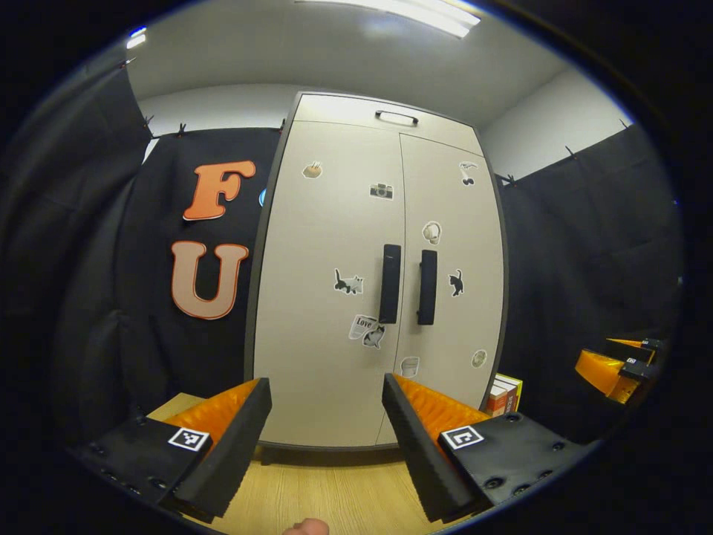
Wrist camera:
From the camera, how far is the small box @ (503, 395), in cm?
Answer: approximately 37.1 centimeters
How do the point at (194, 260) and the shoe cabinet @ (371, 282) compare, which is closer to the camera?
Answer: the shoe cabinet @ (371, 282)
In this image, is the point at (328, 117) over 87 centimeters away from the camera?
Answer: no
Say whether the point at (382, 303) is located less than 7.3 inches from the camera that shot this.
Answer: no
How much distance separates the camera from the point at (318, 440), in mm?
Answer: approximately 389 millimeters
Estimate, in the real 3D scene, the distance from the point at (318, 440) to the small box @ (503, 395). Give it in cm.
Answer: approximately 42.1 centimeters
